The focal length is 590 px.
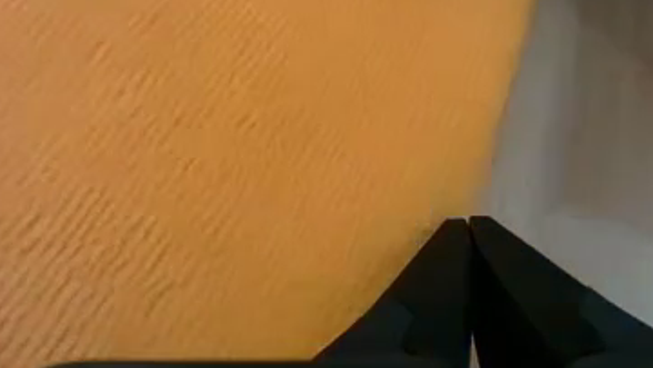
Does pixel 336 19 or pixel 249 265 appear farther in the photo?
pixel 336 19

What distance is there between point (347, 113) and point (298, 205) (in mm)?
24

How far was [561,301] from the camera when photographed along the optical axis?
0.225 feet

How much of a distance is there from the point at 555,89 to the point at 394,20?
46 mm

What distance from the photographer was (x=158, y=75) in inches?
4.97

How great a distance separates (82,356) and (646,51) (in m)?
0.158

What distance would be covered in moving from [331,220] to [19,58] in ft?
0.228

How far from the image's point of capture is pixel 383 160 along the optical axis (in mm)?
125

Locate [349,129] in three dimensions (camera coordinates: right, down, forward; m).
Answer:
(0.005, -0.012, 0.127)

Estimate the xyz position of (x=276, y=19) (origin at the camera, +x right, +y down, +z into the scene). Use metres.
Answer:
(-0.011, -0.038, 0.136)

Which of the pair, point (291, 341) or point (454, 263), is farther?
point (291, 341)

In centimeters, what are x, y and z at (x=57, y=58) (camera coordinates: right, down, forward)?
(-5.3, -2.5, 12.5)

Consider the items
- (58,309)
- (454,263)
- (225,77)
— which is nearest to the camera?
(454,263)

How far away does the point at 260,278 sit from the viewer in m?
0.113

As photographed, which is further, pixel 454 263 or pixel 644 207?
pixel 644 207

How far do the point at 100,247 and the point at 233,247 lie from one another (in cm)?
2.3

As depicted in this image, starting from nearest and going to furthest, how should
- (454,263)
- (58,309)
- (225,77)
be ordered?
(454,263), (58,309), (225,77)

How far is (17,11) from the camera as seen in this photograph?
0.128 m

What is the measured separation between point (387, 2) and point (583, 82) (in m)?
0.056

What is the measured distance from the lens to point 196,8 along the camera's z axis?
0.133 metres

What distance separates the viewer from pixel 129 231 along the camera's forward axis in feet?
0.371

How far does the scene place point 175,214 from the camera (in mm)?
115

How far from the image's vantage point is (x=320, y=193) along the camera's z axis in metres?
0.120
